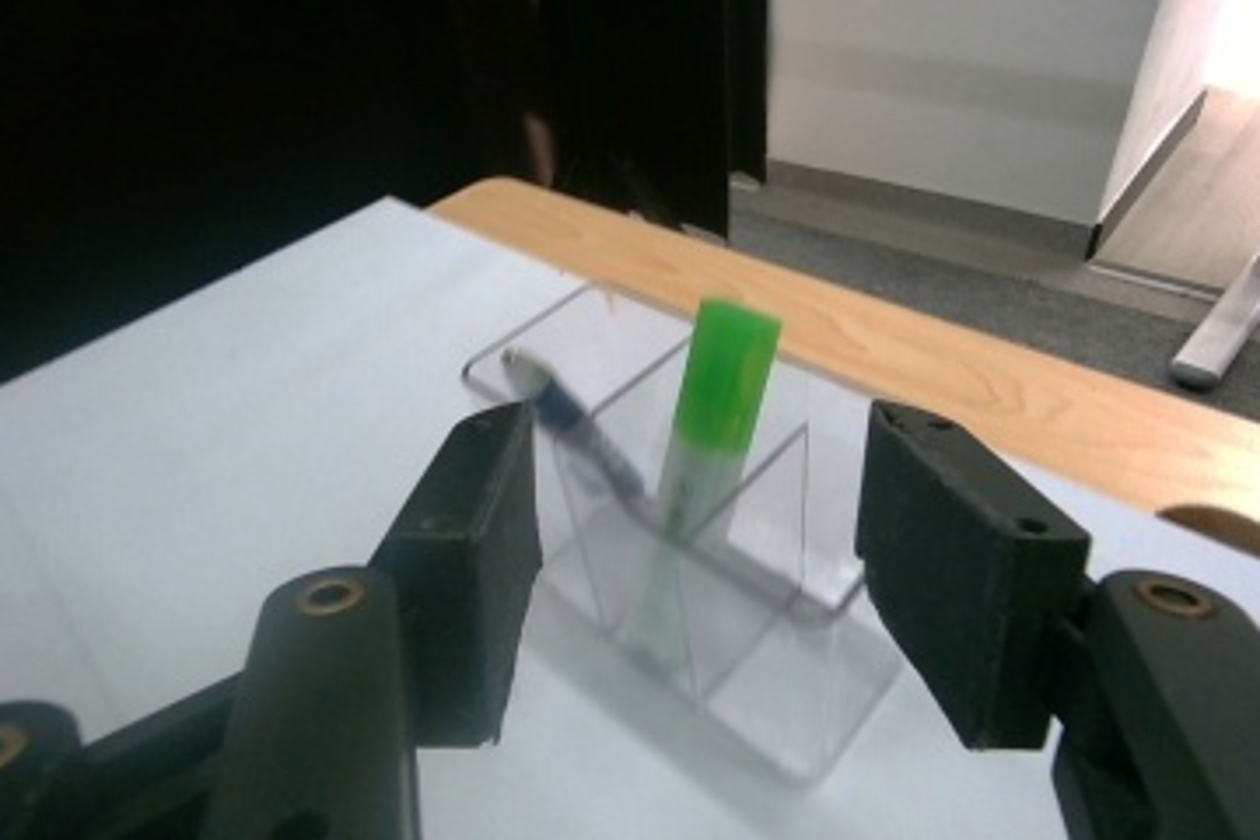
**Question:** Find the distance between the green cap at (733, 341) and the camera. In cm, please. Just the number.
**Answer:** 20.8

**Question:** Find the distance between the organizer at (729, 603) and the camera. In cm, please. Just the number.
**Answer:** 18.3

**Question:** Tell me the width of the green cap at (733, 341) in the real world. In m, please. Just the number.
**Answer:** 0.022

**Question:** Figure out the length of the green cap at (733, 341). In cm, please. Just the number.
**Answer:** 3.9

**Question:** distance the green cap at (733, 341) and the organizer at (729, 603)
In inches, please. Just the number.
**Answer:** 2.8

